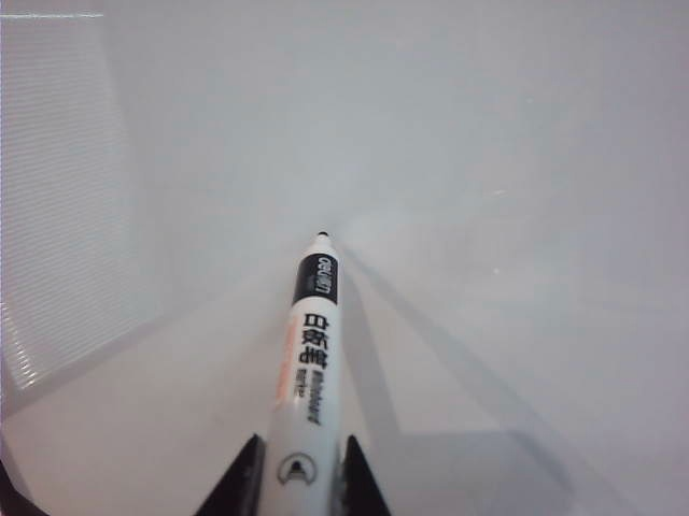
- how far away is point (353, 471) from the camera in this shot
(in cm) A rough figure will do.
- 8 centimeters.
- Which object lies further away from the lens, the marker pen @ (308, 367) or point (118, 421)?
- Point (118, 421).
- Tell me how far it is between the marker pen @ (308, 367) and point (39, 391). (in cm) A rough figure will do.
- 45 centimeters.
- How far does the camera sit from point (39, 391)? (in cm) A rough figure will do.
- 46 centimeters.
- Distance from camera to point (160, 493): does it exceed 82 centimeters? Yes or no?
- No.
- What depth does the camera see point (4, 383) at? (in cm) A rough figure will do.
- 49 centimeters.
